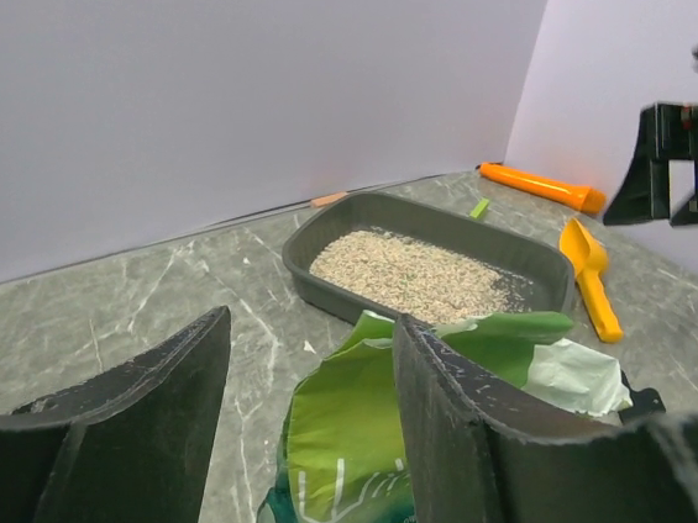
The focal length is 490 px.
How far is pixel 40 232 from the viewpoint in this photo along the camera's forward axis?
2.148 feet

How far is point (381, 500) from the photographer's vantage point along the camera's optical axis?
267mm

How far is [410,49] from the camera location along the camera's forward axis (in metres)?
0.818

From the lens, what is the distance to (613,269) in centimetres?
75.8

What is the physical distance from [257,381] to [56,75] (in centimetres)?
44.1

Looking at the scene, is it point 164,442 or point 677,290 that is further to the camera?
point 677,290

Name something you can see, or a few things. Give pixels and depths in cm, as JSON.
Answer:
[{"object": "green bag", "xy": [357, 433], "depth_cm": 23.4}]

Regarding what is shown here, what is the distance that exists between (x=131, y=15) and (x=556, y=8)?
2.378ft

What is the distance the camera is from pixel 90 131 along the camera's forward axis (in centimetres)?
62.3

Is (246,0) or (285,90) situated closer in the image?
(246,0)

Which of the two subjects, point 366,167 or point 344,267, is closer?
point 344,267

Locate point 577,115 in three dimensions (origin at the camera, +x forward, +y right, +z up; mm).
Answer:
(901, 420, 269)

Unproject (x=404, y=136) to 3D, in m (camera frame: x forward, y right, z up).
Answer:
(0.919, 0.104, 0.237)

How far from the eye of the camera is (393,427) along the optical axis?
0.784 ft

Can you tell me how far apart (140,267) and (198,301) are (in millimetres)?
121

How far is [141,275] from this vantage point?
0.668 m

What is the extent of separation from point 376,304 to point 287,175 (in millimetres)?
359

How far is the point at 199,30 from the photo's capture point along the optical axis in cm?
62.8
